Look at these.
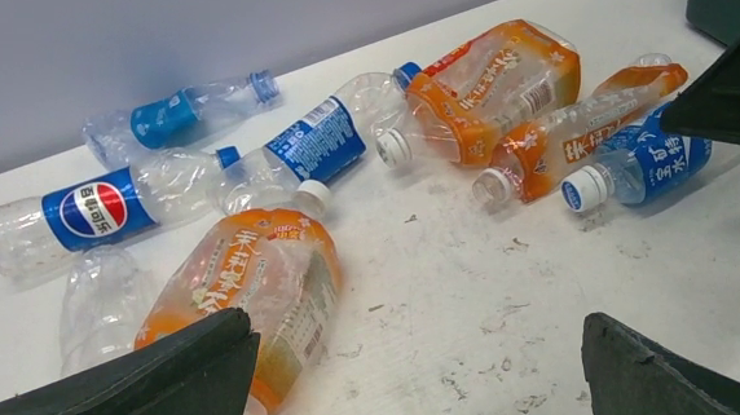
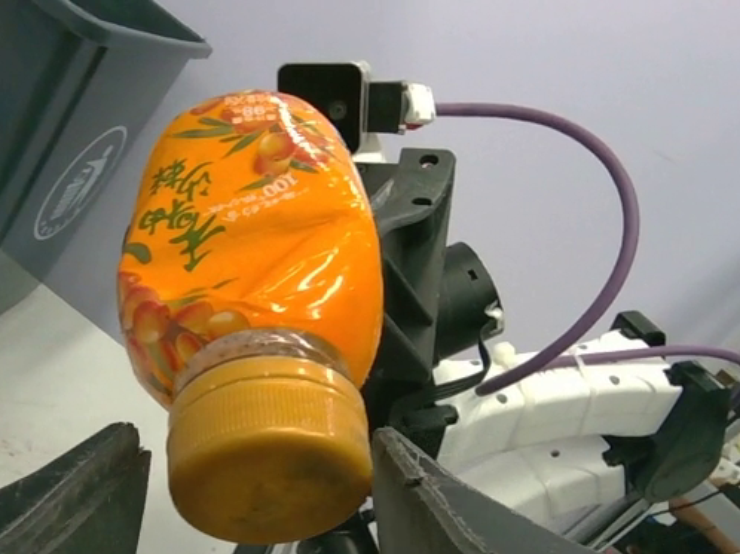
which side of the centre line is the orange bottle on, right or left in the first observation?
Right

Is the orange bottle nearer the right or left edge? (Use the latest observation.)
Left

